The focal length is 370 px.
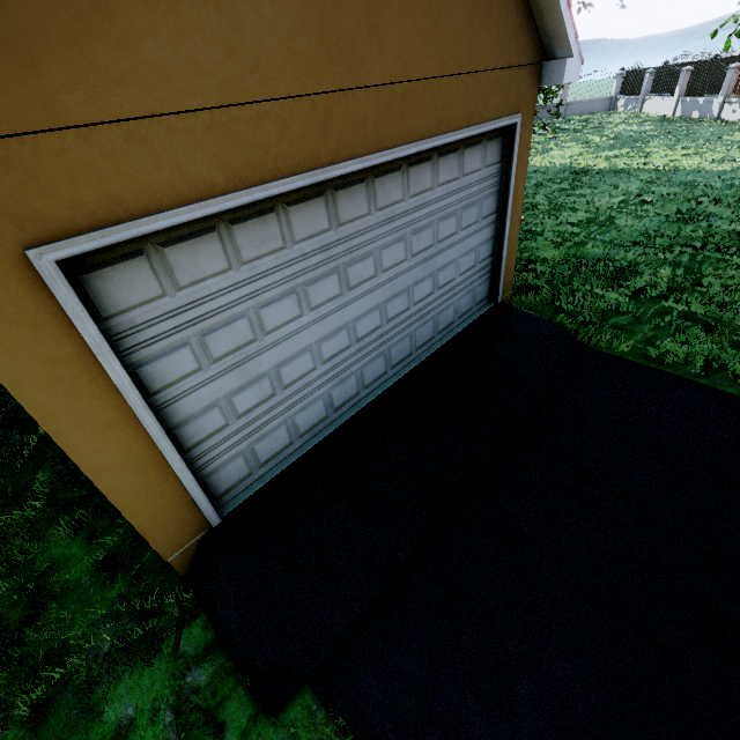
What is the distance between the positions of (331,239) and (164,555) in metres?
3.07

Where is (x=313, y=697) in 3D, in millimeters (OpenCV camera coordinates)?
(-404, 2362, 2666)

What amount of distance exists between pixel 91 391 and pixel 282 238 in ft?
5.60

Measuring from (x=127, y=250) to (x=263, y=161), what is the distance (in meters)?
1.06

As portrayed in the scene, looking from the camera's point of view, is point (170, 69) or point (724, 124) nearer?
point (170, 69)

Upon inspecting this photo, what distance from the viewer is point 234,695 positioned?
8.93ft

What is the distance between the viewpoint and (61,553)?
12.4 ft

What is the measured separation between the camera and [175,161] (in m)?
2.17

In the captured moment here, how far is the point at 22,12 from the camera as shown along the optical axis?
1.58m

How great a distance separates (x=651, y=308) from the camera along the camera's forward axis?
6.21 metres

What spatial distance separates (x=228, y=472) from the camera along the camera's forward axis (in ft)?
11.3

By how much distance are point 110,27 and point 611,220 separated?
11.3 m

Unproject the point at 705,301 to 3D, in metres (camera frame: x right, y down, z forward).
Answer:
(5.72, -1.17, 6.30)

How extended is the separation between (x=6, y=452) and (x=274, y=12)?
612 centimetres

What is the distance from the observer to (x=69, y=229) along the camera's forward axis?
1.94m

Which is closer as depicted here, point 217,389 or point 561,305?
point 217,389

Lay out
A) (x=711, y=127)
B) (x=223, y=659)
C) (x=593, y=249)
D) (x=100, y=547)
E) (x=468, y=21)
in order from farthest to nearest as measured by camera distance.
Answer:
(x=711, y=127) → (x=593, y=249) → (x=100, y=547) → (x=468, y=21) → (x=223, y=659)

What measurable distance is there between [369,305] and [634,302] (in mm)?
5199

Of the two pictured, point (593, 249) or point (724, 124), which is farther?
point (724, 124)

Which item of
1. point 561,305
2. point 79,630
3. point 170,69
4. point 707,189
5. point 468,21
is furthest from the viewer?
point 707,189

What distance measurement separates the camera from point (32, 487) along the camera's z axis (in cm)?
452

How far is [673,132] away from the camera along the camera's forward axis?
18172 millimetres

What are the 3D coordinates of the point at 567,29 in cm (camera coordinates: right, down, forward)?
(219, -377, 410)
